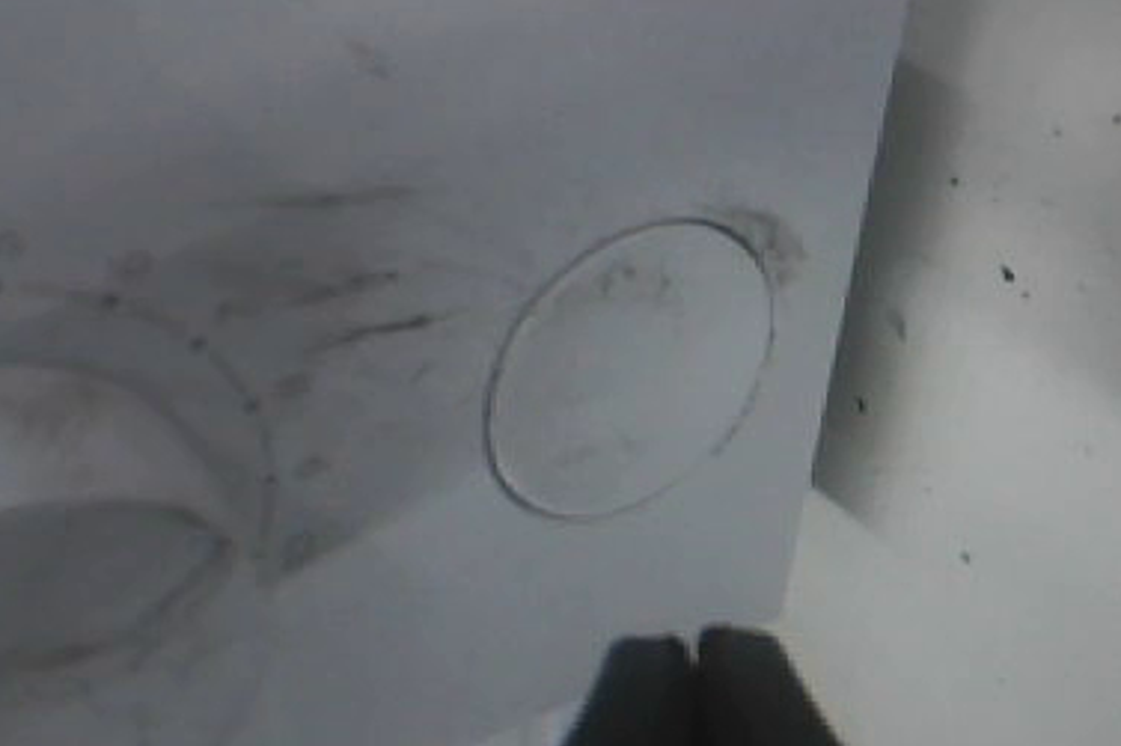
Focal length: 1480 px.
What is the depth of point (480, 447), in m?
0.143
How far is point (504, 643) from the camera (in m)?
0.160
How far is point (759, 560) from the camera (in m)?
0.182
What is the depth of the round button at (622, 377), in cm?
14.8
